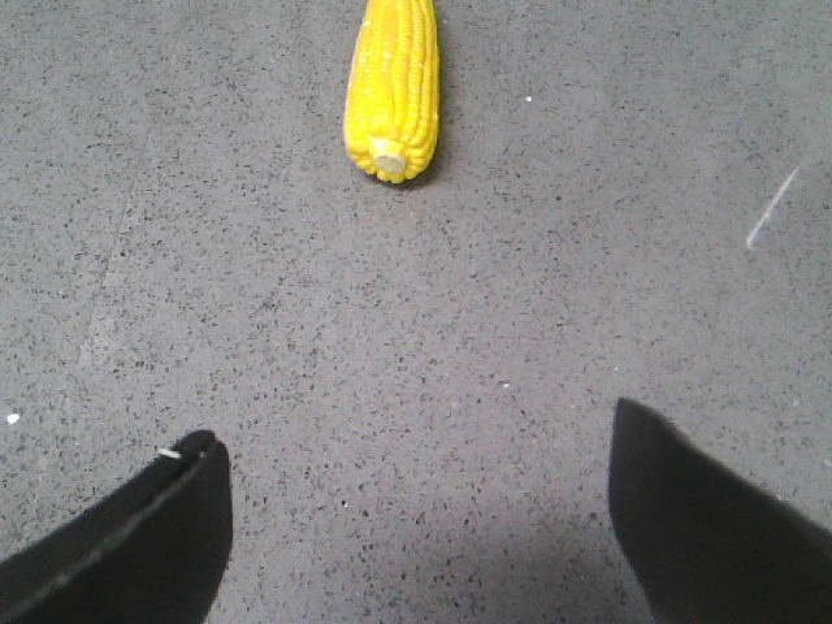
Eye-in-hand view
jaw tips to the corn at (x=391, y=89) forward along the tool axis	26cm
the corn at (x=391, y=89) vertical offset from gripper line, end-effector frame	up by 5cm
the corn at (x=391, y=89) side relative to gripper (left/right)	left
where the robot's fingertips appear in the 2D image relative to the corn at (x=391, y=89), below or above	below
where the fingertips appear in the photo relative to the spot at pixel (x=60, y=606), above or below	above
